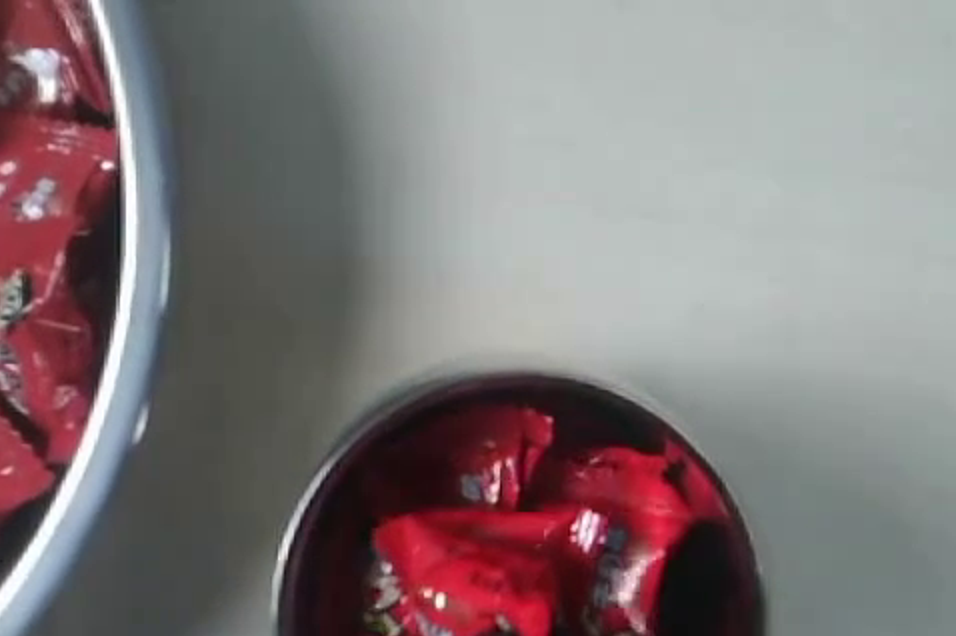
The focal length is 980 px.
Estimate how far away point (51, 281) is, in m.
0.170
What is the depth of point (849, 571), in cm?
21.2
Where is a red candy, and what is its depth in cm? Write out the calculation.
Pixel: (49, 171)
Opposite edges: (23, 413), (55, 123)
Apparent size = sqrt((55 - 23)^2 + (413 - 123)^2) = 292 px
Physical size ≈ 5.3 cm
Distance = focal length * physical size / apparent size = 980 * 5.3 / 292 = 17.8 cm
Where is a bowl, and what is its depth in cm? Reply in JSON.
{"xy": [27, 575], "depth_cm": 16.6}
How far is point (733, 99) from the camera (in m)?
0.207
